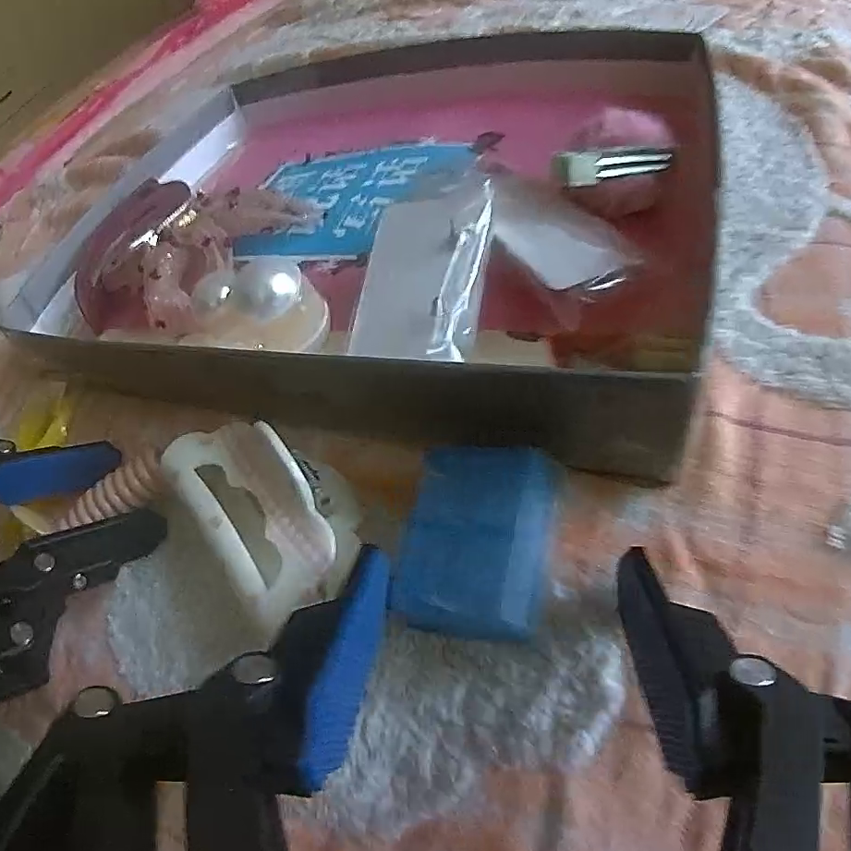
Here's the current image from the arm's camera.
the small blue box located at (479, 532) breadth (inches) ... 1.2
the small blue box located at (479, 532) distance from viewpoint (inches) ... 4.7
